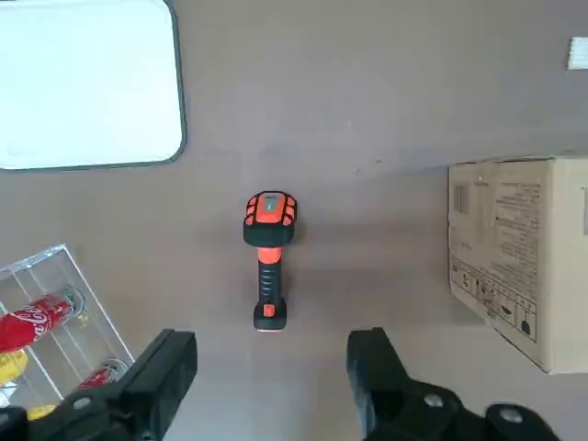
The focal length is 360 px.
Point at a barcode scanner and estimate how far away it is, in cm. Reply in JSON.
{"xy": [270, 218], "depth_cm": 46.7}
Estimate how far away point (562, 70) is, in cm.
50.7
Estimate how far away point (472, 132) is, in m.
0.522
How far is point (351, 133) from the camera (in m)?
0.527
